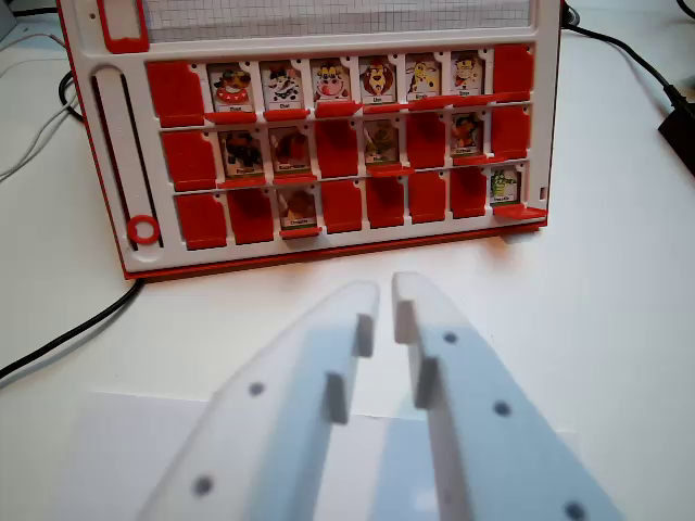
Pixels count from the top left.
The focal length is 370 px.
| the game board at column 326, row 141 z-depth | 25.0 centimetres |
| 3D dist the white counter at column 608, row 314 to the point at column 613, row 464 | 9.7 centimetres |
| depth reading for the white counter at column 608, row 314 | 26.2 centimetres |
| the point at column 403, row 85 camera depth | 25.1 centimetres |
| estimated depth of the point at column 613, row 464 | 21.1 centimetres |
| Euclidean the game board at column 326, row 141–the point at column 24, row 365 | 23.0 centimetres |
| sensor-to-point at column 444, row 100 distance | 25.2 centimetres |
